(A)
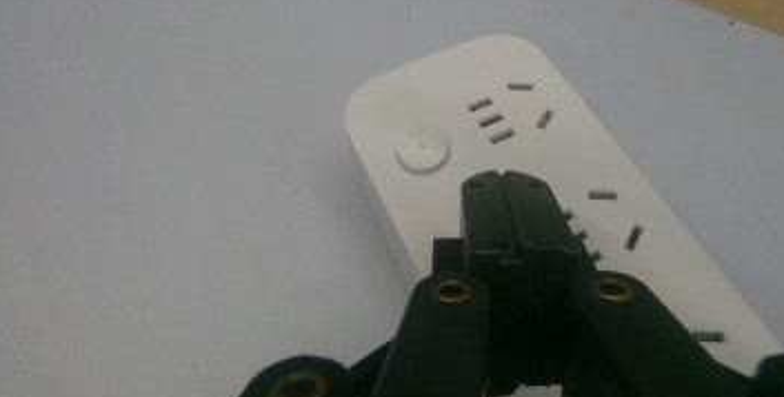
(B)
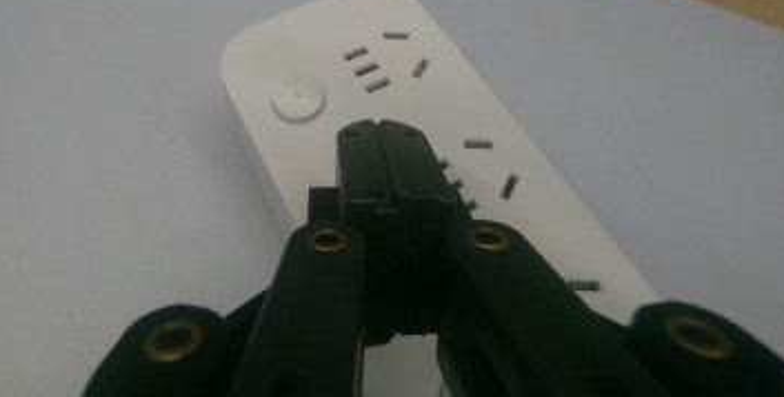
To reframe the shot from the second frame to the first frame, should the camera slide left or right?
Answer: Left
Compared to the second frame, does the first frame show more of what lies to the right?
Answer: No
